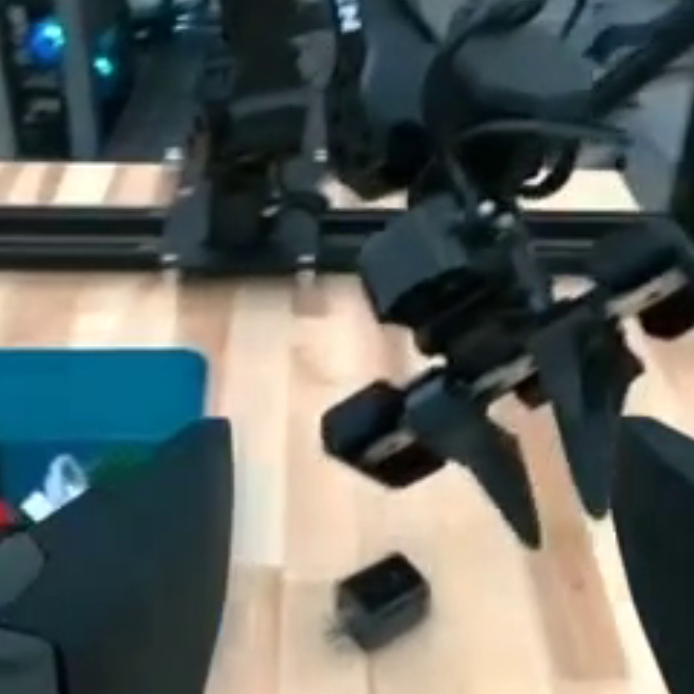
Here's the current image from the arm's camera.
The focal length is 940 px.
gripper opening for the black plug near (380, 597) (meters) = 0.05
